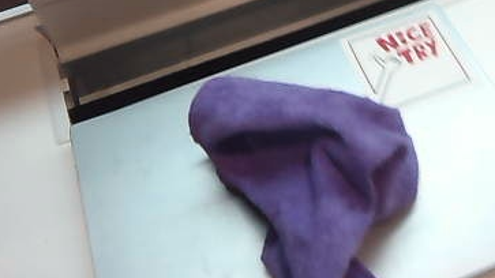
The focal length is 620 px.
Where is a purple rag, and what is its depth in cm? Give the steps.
Position in the image: (322, 160)
Opposite edges: (265, 215), (408, 135)
Size in pixels = sqrt((408 - 265)^2 + (215 - 135)^2) = 164 px
Physical size: about 10.1 cm
Distance = focal length * physical size / size in pixels = 620 * 10.1 / 164 = 38.2 cm
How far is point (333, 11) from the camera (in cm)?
57.6
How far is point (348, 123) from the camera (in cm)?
36.4
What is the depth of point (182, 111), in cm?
49.3
